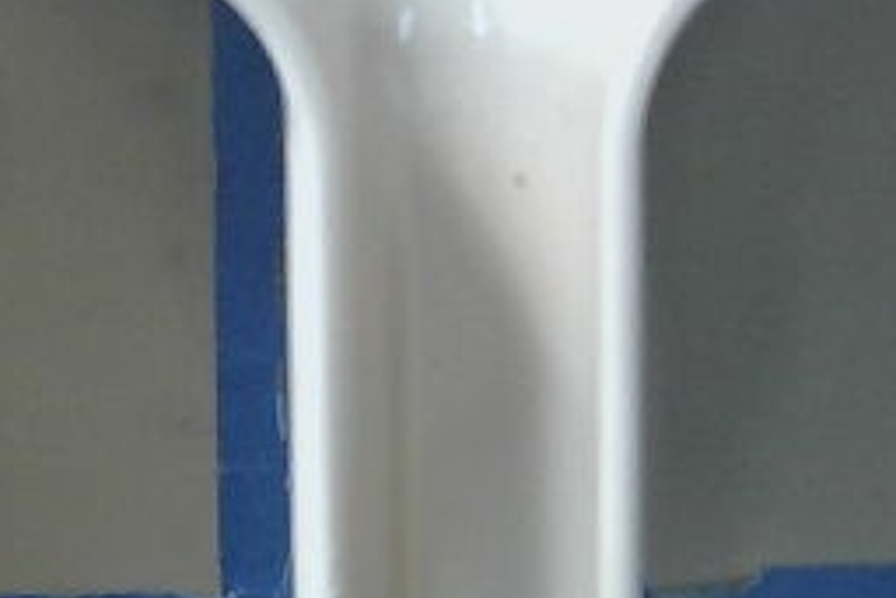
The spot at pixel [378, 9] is 1.7 inches above the table.
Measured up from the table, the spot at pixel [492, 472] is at 2.3 inches.
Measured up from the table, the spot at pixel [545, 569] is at 2.4 inches.
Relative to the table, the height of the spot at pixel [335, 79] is 1.8 inches.
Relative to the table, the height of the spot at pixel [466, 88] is 1.8 inches.
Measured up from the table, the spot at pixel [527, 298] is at 2.2 inches.
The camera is 7.9 inches above the table.
